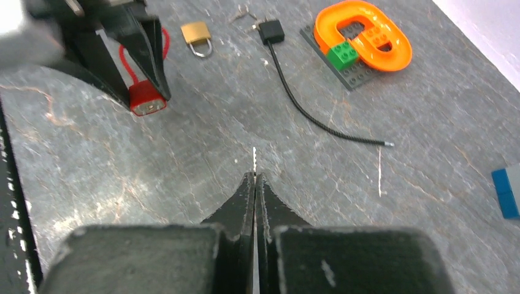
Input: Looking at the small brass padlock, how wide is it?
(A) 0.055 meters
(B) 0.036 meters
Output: (B) 0.036 meters
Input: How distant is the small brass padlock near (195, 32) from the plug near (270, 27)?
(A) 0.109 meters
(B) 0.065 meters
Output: (A) 0.109 meters
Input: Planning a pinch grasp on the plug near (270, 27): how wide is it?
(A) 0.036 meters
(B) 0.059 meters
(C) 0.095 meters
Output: (A) 0.036 meters
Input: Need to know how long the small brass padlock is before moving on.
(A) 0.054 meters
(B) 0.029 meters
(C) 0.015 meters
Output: (A) 0.054 meters
